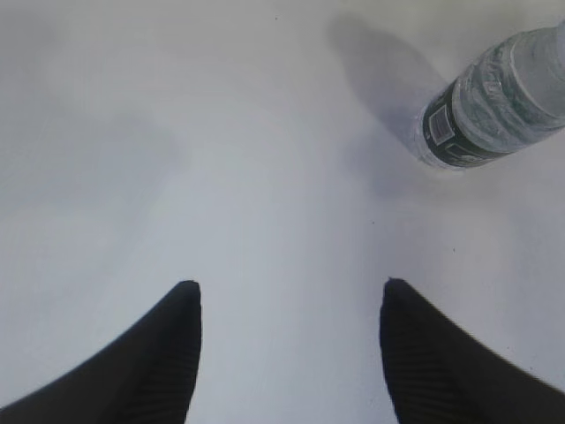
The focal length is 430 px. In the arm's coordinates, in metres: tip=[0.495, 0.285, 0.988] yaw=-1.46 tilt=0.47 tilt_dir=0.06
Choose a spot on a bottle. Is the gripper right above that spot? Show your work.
Bottle: pixel (503, 105)
Where the gripper would land: (278, 267)
Error right in the picture: about 0.113 m
Error up in the picture: about 0.091 m
Picture right, in the arm's axes = (cos(yaw), sin(yaw)) = (cos(-1.46), sin(-1.46)) = (0.111, -0.994)
Picture up, in the arm's axes = (-sin(yaw), cos(yaw)) = (0.994, 0.111)
Move = error right * picture right + error up * picture up = 0.113 * (0.111, -0.994) + 0.091 * (0.994, 0.111) = (0.103, -0.102) m
Target = tip + move = (0.495, 0.285) + (0.103, -0.102) = (0.598, 0.183) m
Length of the move = sqrt(0.103^2 + (-0.102)^2) = 0.145 m
Lined up (within 0.02 m)? 0.145 >= 0.02, so no
